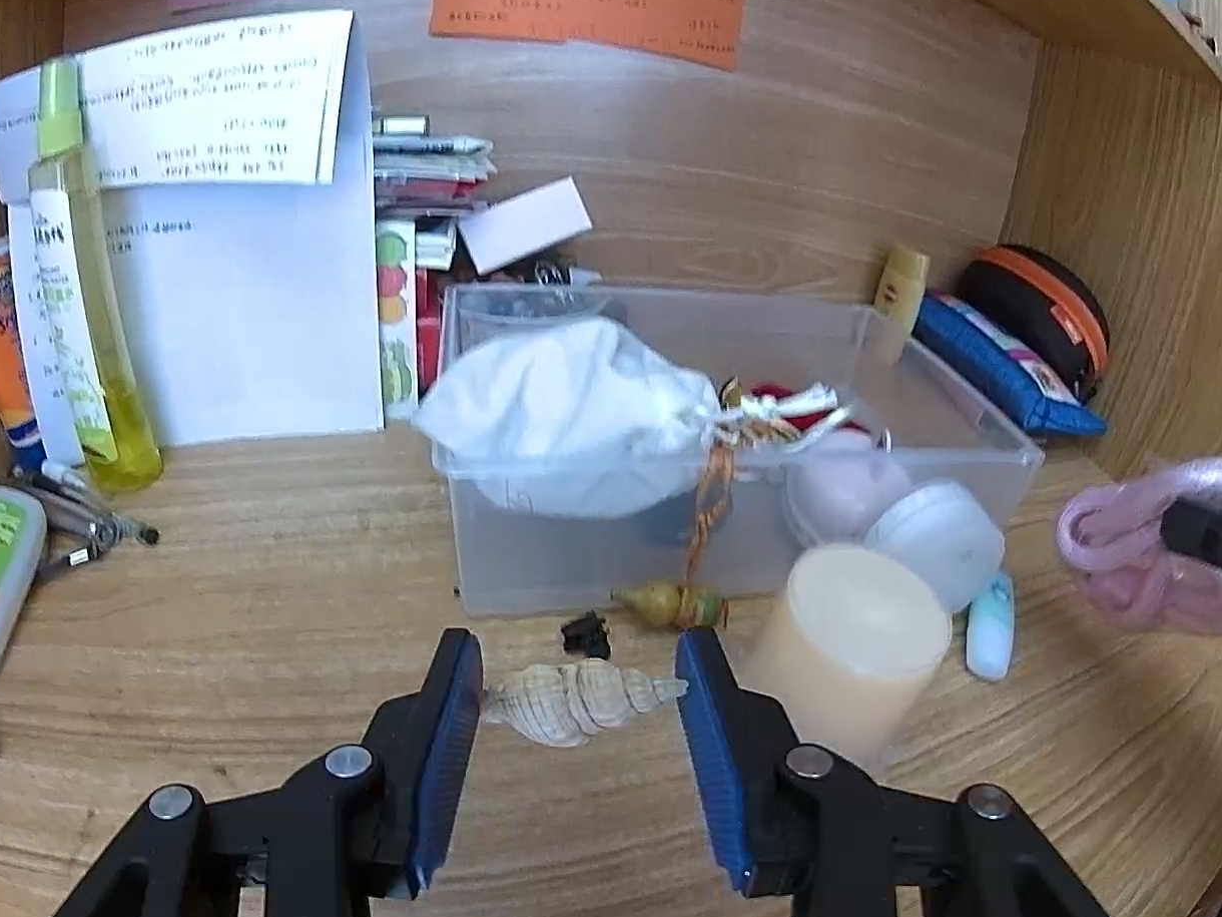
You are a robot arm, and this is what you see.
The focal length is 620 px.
Measure how far the white drawstring pouch at x=573, y=423 and the cream-coloured round lid at x=857, y=603 are from each other. (Unit: metres) Answer in a sentence.
They're about 0.100m apart.
Ignore everything else; how wide is the white drawstring pouch, in metres? Tell me briefly.
Roughly 0.085m.
What depth does the camera see the cream-coloured round lid at, in metres? Tell me briefly.
Close to 0.158m.
